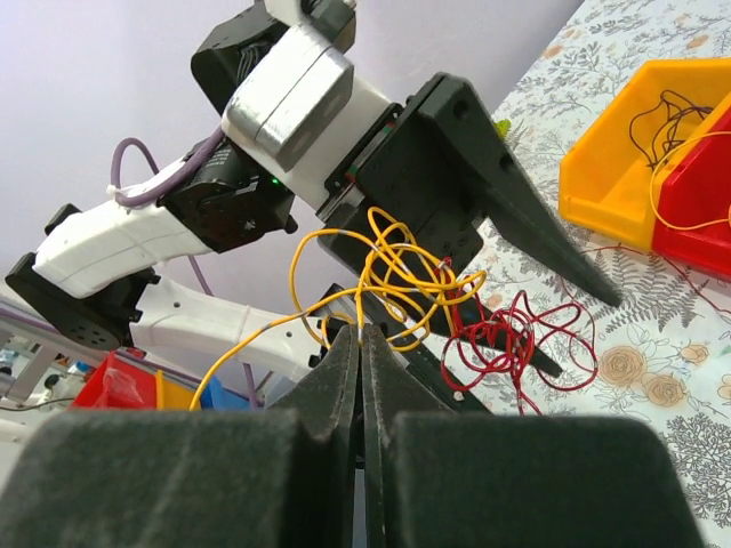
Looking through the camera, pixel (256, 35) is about 20.7cm away.
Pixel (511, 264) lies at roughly 56.5cm from the camera.
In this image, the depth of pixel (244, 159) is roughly 27.9cm.
